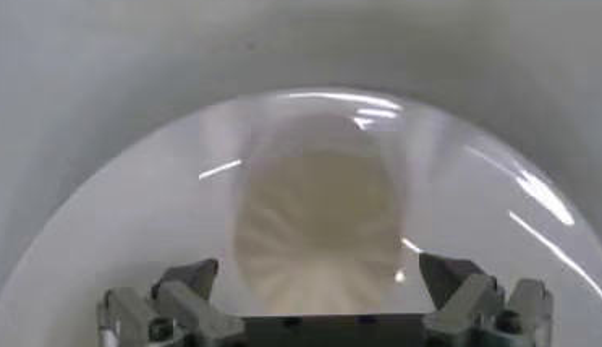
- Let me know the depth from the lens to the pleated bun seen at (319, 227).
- About 25.7 centimetres
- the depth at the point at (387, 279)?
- About 26.5 centimetres
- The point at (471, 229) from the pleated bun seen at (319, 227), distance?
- About 7.7 centimetres
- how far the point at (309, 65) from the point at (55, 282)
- About 16.2 centimetres
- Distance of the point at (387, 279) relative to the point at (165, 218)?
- About 11.2 centimetres
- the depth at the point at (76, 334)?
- About 25.6 centimetres
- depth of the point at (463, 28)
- About 28.1 centimetres
